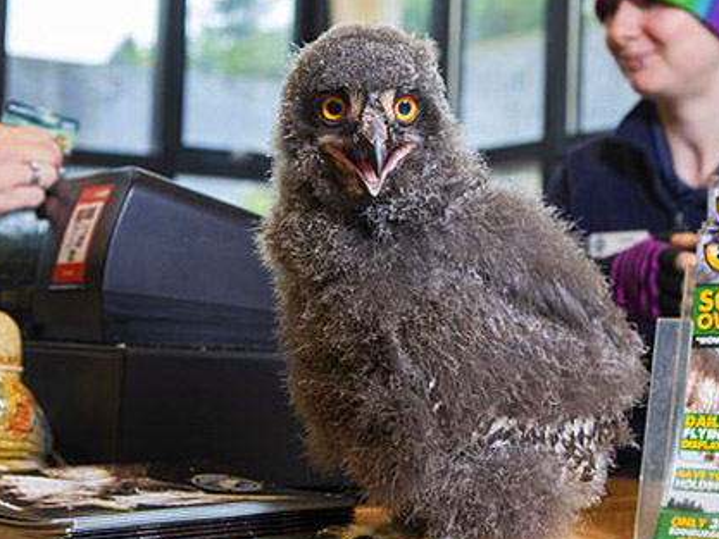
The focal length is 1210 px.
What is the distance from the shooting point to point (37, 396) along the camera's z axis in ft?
3.84

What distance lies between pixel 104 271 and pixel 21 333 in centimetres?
17

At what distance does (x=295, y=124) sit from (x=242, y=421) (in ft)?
1.42

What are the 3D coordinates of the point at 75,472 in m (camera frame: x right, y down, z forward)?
(-0.22, 0.15, 0.93)

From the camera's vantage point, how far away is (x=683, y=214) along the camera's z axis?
1630mm

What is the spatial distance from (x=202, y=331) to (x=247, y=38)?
199 inches

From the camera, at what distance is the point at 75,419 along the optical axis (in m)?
1.13

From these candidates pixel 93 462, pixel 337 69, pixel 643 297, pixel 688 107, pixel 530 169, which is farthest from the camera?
pixel 530 169

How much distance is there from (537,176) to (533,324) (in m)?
4.23

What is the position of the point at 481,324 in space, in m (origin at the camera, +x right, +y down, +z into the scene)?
(0.07, 0.03, 0.72)

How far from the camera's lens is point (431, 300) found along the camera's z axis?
2.38 feet

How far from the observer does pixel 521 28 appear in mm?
5122

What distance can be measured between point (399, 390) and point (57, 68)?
5.19 meters

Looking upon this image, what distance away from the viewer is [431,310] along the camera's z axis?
723 mm

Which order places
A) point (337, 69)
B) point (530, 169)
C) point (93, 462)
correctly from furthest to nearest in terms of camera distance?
point (530, 169)
point (93, 462)
point (337, 69)

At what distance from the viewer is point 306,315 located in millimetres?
758

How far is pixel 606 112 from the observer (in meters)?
4.66

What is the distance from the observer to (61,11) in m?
5.63

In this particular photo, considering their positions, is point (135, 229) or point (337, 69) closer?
point (337, 69)

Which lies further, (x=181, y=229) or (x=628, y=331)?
(x=181, y=229)

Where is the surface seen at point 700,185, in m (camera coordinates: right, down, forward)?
(0.47, -0.12, 1.64)

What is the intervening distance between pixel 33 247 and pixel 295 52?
0.53 metres

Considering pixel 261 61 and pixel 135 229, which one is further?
pixel 261 61
